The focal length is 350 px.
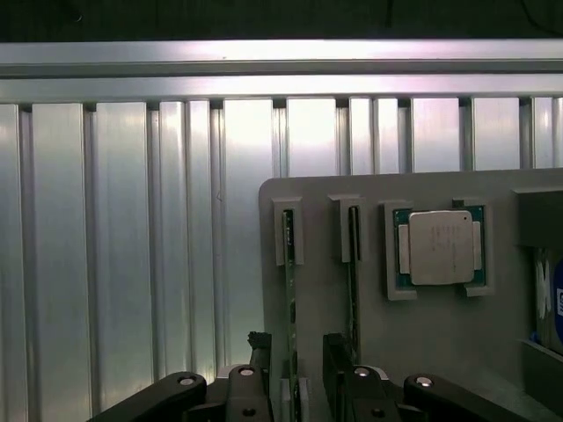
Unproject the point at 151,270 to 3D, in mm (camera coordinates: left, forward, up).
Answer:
(81, 217, -35)

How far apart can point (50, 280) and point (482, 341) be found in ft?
0.897

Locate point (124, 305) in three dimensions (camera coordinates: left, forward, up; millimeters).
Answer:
(98, 216, -57)

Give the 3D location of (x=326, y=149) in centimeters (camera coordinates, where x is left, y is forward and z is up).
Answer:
(-2.9, 21.9, 4.2)

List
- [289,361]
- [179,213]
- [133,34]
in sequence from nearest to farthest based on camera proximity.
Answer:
[289,361]
[179,213]
[133,34]

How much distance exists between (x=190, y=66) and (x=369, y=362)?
0.710 ft

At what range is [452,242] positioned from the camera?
0.200m

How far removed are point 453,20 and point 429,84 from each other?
1098 millimetres

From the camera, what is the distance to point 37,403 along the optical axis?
0.216 metres

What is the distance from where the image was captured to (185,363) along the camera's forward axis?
217 mm

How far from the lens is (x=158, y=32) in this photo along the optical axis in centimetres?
103.8

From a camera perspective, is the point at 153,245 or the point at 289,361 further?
the point at 153,245

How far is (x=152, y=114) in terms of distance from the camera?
218mm

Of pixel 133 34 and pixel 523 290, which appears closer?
pixel 523 290

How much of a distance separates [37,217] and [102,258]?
48 mm

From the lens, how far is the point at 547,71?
0.733 feet

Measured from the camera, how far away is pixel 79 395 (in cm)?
21.6

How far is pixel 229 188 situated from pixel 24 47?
155 millimetres

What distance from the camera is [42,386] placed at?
21.5cm

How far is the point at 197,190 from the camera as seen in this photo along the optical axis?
0.712 ft

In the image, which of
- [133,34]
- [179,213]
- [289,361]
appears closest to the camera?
[289,361]

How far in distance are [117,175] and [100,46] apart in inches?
3.20

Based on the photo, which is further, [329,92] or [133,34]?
[133,34]
